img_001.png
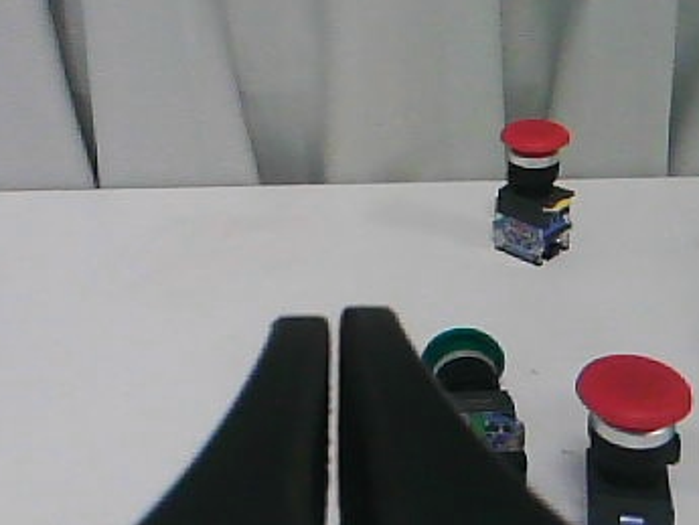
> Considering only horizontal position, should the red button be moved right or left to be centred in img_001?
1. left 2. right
1
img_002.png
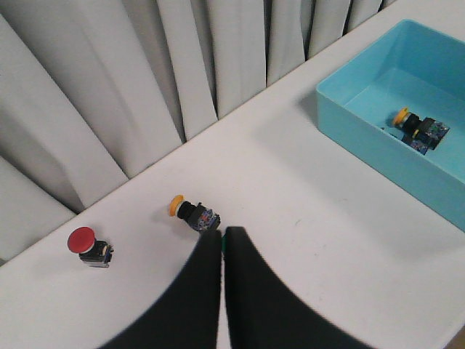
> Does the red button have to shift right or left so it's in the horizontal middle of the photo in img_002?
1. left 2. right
2
